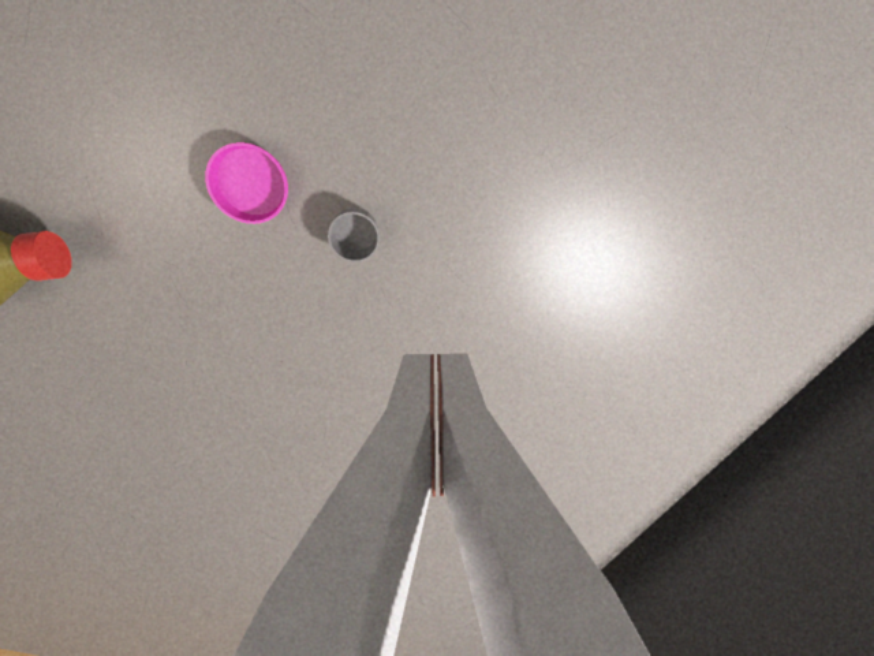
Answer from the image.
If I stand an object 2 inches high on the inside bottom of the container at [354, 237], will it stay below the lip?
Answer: No.
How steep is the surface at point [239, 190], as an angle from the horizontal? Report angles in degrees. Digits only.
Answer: 0
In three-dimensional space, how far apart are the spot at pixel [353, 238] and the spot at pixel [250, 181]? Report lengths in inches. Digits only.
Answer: 3
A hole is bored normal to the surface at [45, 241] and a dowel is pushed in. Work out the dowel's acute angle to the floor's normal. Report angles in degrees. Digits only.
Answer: 90
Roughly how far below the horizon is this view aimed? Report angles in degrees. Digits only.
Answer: 63
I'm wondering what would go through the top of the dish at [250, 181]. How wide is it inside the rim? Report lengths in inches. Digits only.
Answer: 2
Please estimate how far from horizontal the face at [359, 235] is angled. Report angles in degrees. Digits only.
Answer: 0
